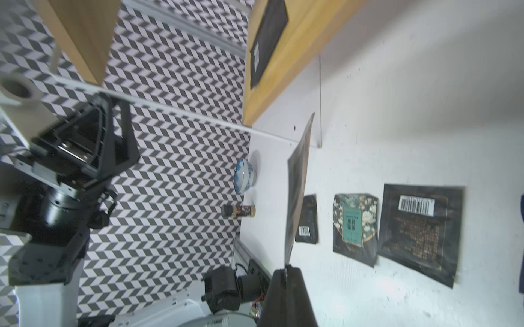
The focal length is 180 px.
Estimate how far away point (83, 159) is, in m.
0.21
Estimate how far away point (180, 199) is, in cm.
66.5
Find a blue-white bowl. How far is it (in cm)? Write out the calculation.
Pixel: (244, 172)
Edge pixels: (243, 192), (246, 160)
Span in pixels = √((246 − 243)² + (192 − 160)²) = 32 px
Physical span ≈ 10.0 cm
Distance = focal length × physical span / span in pixels = 180 × 10.0 / 32 = 56.2 cm
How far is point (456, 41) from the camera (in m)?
0.19
